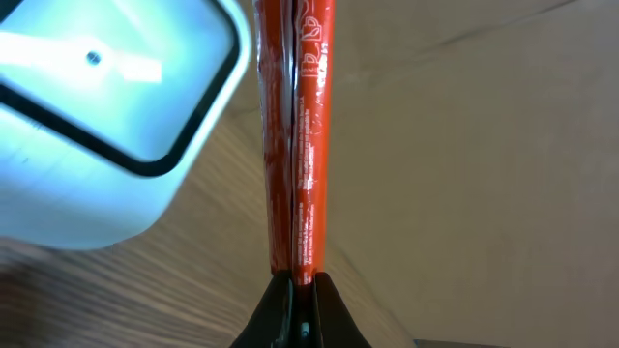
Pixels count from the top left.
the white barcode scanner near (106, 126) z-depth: 4.3 inches
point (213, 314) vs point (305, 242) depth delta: 5.2 inches
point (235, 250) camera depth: 9.7 inches
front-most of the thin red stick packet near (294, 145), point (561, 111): The thin red stick packet near (294, 145)
